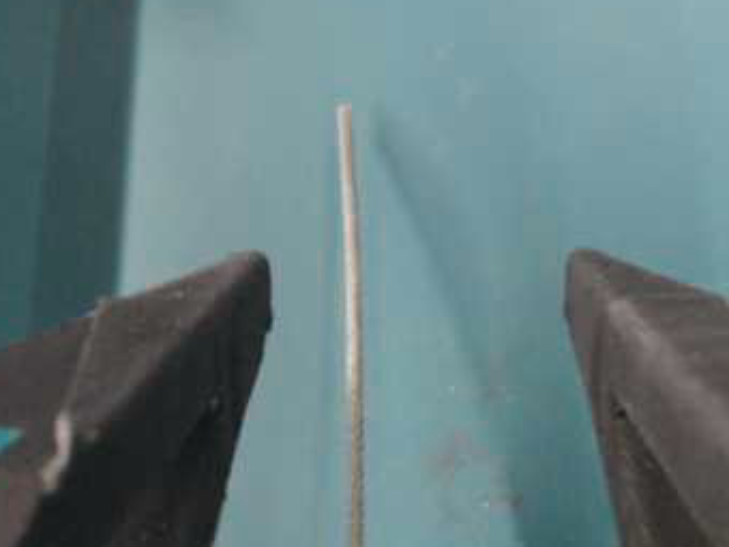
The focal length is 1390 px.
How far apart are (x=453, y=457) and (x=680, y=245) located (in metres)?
0.05

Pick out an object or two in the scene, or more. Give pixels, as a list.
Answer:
- thin whitish wire [350,387]

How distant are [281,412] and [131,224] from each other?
0.04m

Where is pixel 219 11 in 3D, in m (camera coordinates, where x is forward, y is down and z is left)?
(0.235, -0.044, 0.024)

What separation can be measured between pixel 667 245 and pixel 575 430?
0.106ft

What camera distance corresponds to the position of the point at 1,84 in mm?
234

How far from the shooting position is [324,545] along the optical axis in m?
0.20

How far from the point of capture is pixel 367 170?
0.731 ft

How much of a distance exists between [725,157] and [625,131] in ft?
0.05

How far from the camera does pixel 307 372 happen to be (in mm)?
213

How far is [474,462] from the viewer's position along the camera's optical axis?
8.12 inches

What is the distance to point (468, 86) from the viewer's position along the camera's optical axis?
0.23 meters

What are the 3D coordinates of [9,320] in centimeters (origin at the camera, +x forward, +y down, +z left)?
(22.0, 0.7, 5.5)

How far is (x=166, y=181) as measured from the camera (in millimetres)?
225

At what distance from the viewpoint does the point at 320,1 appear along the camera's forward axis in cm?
23.4
